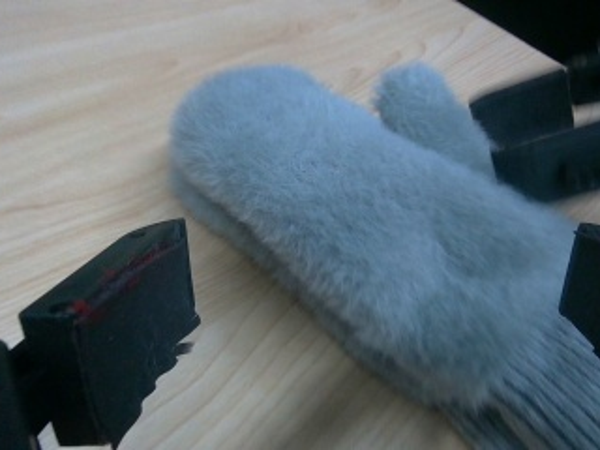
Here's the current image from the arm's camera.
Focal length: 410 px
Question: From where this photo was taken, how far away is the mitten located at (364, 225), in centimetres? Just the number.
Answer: 12.8

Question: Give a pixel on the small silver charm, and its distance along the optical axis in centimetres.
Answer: Can't see any small silver charm.

